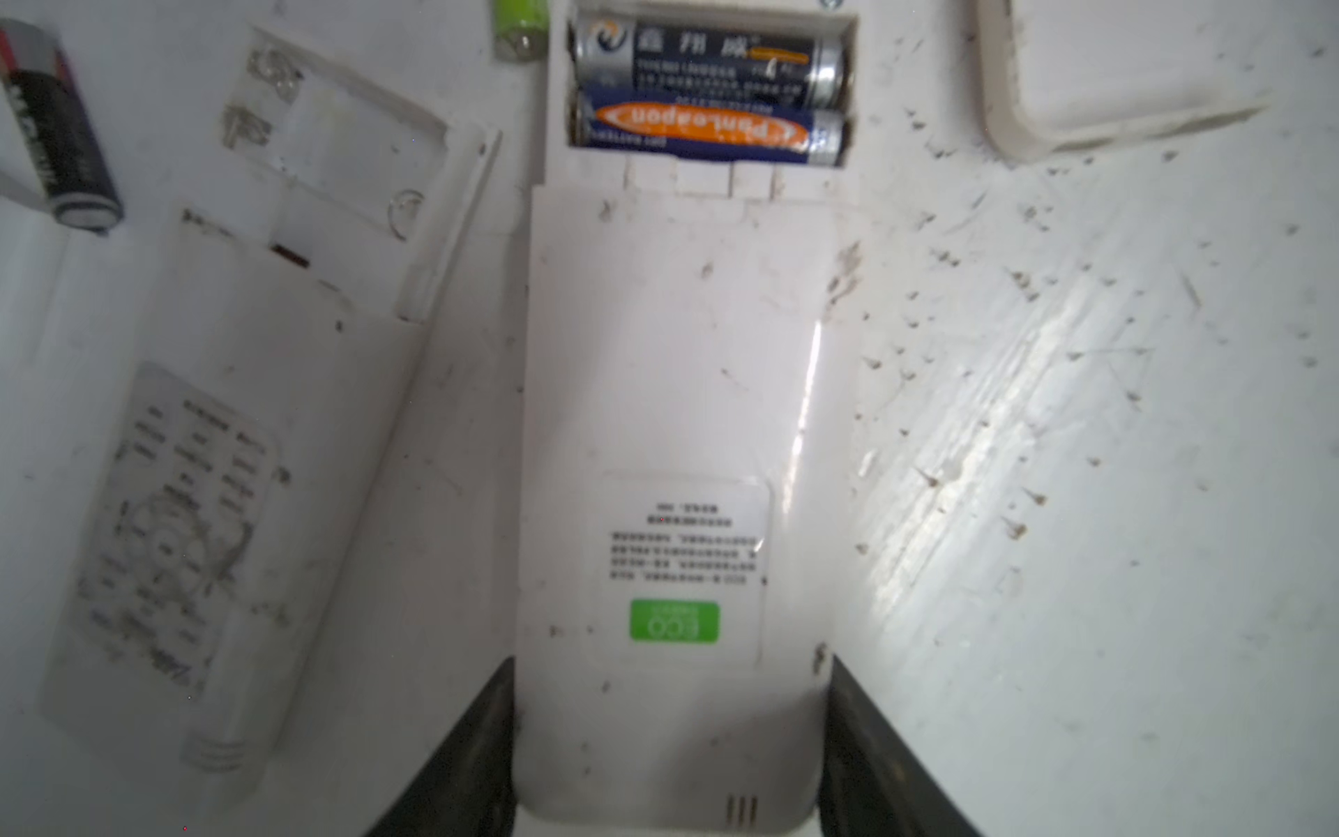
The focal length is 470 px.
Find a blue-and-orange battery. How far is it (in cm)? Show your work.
Position in the image: (630, 120)
Edges: (576, 114), (843, 143)
Size in the image = √((843 - 576)² + (143 - 114)²) = 269 px
Actual size ≈ 4.4 cm
Distance from the camera = focal length · actual size / size in the image = 470 · 4.4 / 269 = 7.7 cm
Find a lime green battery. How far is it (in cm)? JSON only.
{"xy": [527, 44], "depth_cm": 8.8}
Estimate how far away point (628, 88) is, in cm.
7.8
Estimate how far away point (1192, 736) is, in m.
0.085
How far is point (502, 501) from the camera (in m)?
0.101
